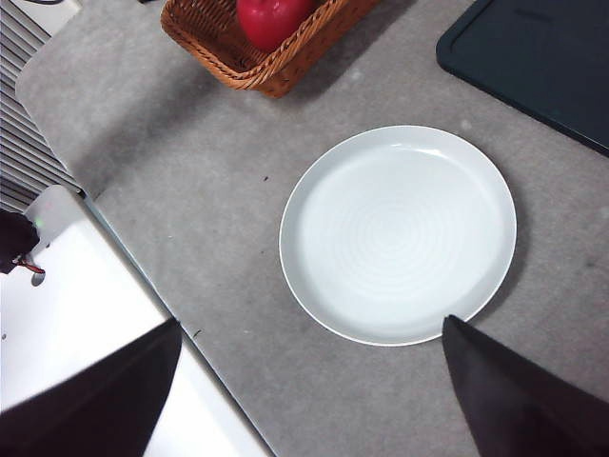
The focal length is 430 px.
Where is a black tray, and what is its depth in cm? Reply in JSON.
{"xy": [536, 52], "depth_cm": 36.4}
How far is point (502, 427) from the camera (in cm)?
9.1
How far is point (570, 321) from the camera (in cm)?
28.8
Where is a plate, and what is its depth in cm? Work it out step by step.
Pixel: (398, 228)
Edges: (293, 293), (502, 176)
Apparent size = √((502 - 293)² + (293 - 176)²) = 240 px
Real size ≈ 18.3 cm
Depth = focal length · real size / apparent size = 430 · 18.3 / 240 = 32.8 cm
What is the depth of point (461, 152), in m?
0.344
